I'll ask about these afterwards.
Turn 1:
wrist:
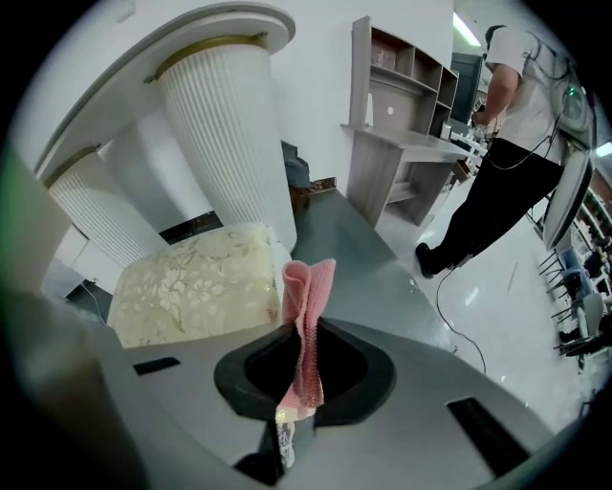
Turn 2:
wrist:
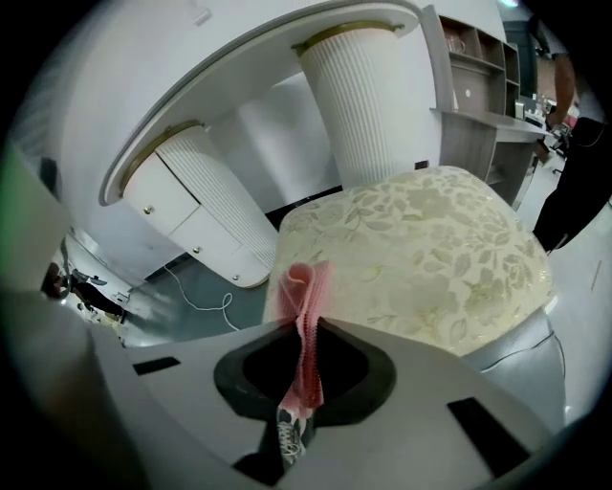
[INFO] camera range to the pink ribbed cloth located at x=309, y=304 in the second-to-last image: 9.3 cm
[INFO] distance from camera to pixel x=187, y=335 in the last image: 72.8 cm
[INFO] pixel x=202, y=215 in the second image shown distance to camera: 42.7 cm
